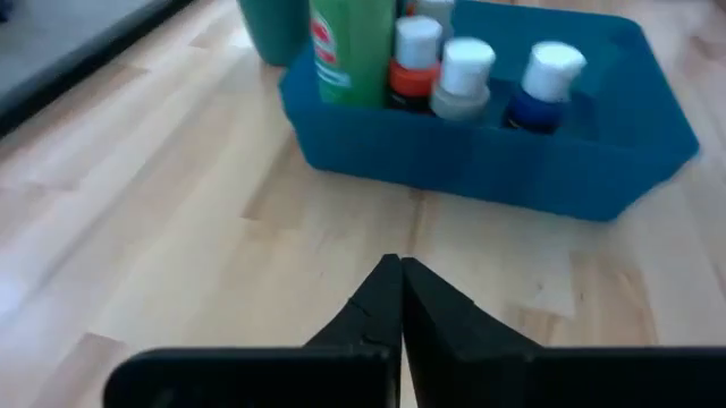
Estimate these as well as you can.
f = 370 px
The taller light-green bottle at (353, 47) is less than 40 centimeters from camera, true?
Yes.
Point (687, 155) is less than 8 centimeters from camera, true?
No.
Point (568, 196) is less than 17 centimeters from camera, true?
No.
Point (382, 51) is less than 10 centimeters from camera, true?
No.
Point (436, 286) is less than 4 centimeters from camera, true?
No.
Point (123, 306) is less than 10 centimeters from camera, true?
No.
